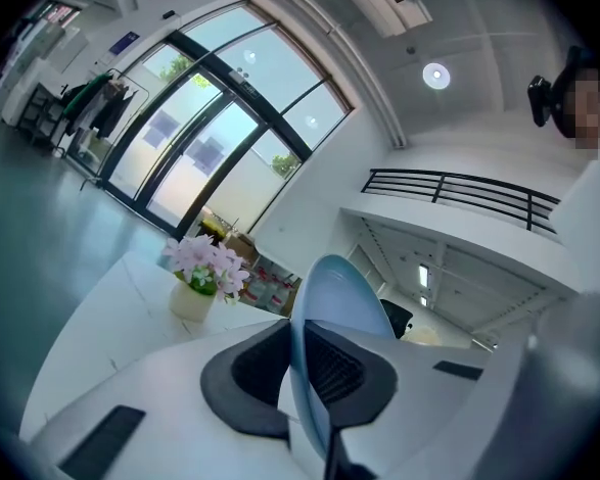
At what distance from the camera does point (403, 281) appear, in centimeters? 488.5
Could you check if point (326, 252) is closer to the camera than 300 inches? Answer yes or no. yes
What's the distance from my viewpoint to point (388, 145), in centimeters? 345.8
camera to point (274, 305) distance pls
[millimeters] 2323
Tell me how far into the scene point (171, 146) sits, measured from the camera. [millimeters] 1635
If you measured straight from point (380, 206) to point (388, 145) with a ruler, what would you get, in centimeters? 233.6
